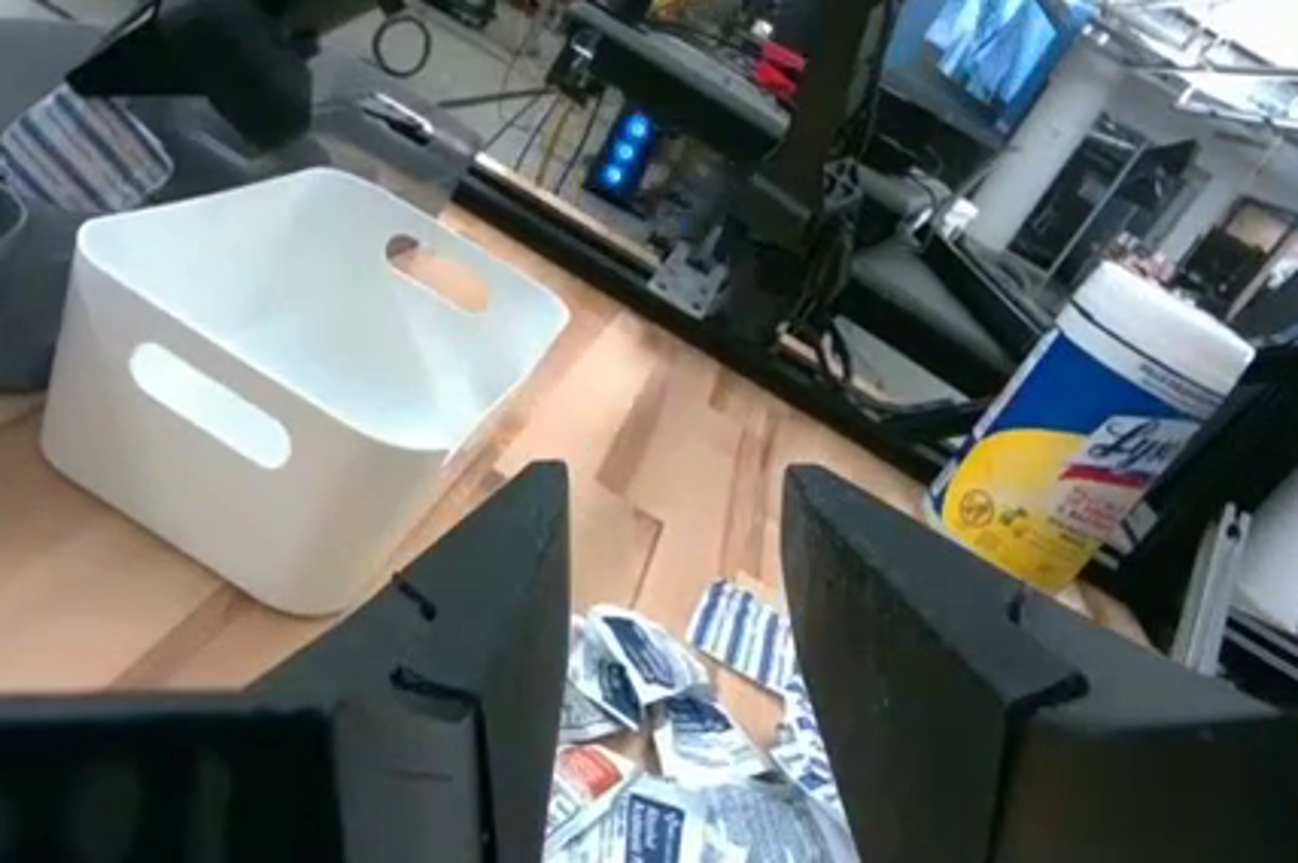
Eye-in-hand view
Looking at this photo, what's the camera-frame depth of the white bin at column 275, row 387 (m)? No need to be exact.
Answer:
0.29 meters
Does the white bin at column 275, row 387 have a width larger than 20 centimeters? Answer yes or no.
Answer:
no
